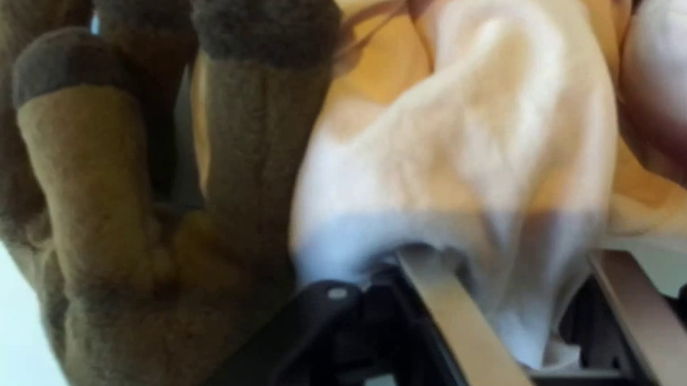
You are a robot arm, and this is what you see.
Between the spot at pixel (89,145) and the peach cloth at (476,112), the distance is 8 centimeters.
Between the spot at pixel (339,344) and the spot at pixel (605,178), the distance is 7 centimeters.
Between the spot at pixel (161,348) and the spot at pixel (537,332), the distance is 9 centimeters.
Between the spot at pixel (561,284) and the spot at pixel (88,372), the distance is 11 centimeters.
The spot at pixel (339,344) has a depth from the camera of 11 centimeters.
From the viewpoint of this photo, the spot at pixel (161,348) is 12 centimeters away.
